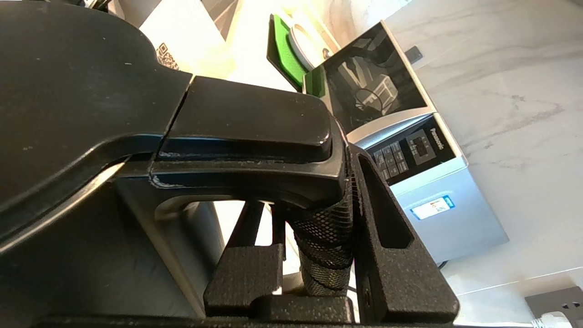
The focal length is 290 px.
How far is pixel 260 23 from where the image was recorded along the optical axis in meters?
0.846

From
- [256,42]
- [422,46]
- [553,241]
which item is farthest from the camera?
[422,46]

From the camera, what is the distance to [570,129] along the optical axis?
0.680 m

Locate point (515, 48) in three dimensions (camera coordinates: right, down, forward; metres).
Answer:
(0.680, -0.360, 0.873)

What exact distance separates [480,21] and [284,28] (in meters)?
0.661

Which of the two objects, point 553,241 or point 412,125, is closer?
point 412,125

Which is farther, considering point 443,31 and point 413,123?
point 443,31

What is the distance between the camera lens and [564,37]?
29.80 inches

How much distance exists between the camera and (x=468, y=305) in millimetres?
635

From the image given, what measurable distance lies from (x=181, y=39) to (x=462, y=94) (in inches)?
35.60

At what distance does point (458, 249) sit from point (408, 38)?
872mm

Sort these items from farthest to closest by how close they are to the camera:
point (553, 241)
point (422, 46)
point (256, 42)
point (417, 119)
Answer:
point (422, 46)
point (256, 42)
point (553, 241)
point (417, 119)

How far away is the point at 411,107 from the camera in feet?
1.644

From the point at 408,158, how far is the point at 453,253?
318 millimetres

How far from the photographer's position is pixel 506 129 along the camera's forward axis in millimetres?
776

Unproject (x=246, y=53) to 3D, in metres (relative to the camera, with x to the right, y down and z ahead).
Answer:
(-0.109, -0.269, 0.696)

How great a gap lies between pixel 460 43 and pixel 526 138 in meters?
0.469

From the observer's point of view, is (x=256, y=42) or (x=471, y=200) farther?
(x=256, y=42)

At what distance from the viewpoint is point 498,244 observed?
1.959 feet

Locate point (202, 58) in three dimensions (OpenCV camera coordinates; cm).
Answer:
(-9.2, -11.2, 29.9)

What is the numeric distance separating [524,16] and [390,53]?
601 mm

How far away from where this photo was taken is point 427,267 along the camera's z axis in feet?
0.239

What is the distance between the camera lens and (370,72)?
2.104 ft
